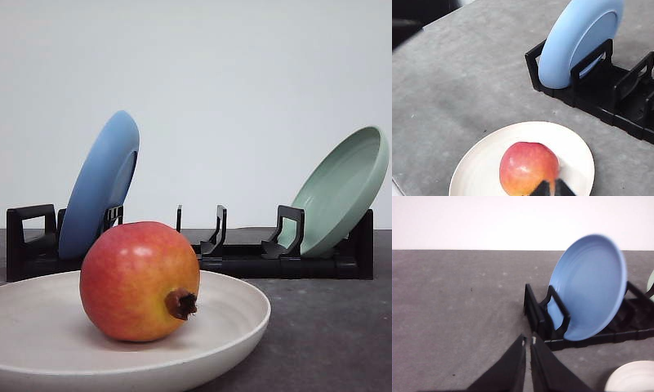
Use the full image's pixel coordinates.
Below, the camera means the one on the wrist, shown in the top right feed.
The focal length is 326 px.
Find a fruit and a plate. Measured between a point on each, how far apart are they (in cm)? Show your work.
Fruit: pixel (527, 167), depth ≈ 39.7 cm
Plate: pixel (475, 194), depth ≈ 45.5 cm
Offset across the image ≈ 8.9 cm
Depth offset = 45.5 - 39.7 = 5.8 cm
Total distance = √(offset across the image² + depth offset²) = √(8.9² + 5.8²) = 10.6 cm
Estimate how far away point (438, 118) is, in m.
0.602
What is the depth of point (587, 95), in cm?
56.0
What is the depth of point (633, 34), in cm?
69.7
